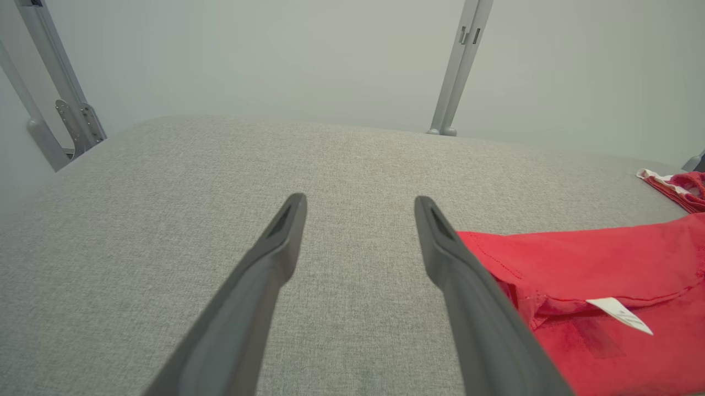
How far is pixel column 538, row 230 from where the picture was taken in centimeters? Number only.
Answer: 26.5
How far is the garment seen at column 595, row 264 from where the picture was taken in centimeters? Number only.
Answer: 22.3
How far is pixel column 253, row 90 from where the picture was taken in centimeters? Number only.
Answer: 67.3
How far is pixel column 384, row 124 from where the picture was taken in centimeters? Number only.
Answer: 73.6
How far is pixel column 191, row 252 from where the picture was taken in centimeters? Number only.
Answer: 21.3
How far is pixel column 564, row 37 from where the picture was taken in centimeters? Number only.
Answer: 62.3
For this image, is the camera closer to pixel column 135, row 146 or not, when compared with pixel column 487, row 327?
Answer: no
